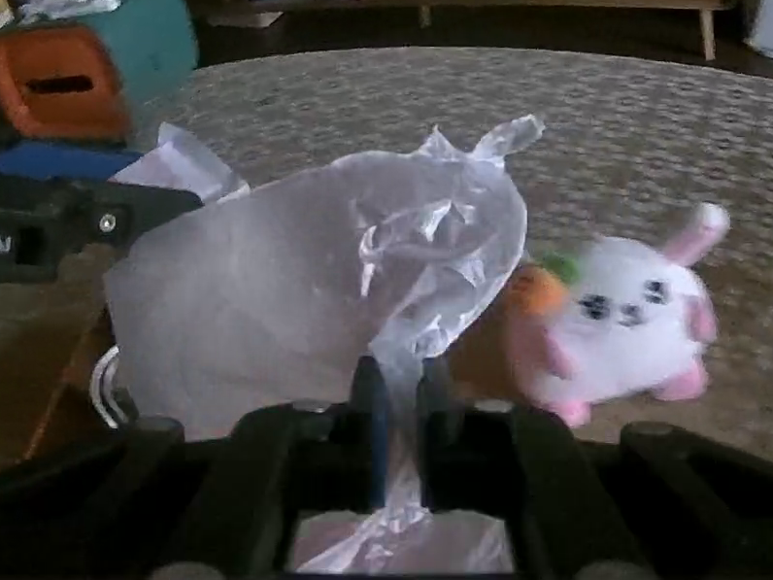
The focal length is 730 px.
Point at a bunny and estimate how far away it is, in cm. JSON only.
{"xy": [625, 324], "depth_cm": 33.4}
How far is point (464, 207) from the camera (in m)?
0.17
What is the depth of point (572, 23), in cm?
181.7
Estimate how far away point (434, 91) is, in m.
0.69
